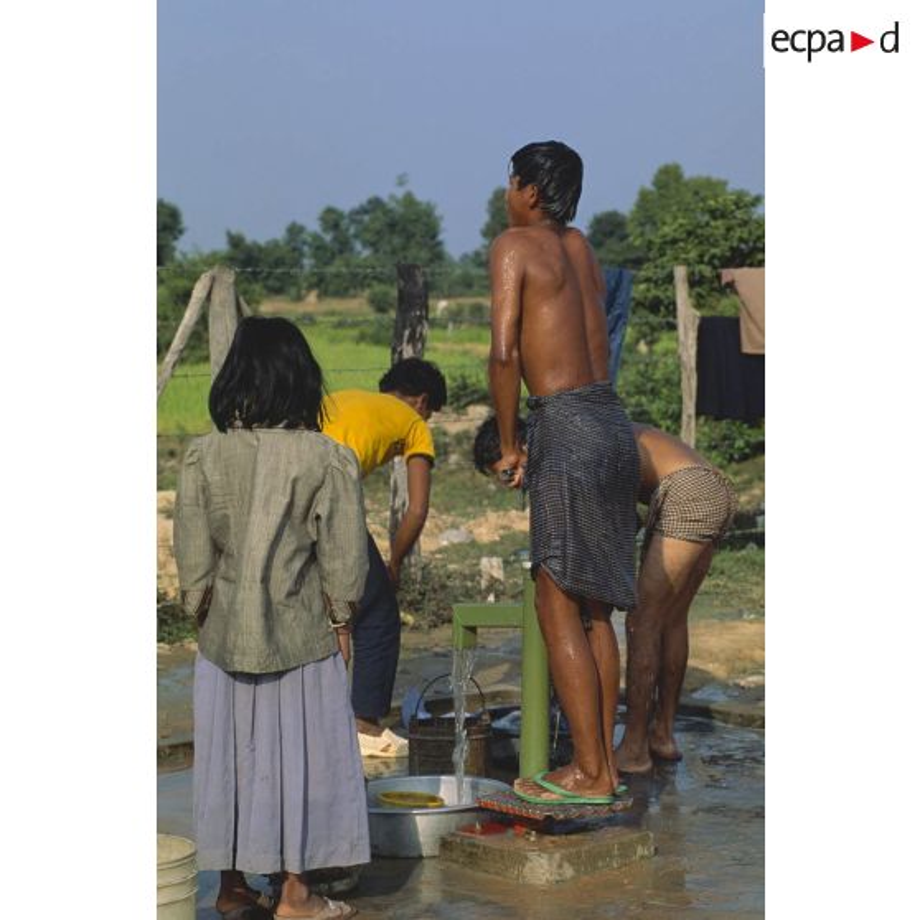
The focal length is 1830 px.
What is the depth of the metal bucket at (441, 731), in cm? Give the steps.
Edges: (446, 674), (446, 774)
Real size ≈ 34.4 cm
Size in the image = 774 - 674 = 100 px
Distance = focal length × real size / size in the image = 1830 × 34.4 / 100 = 629.5 cm
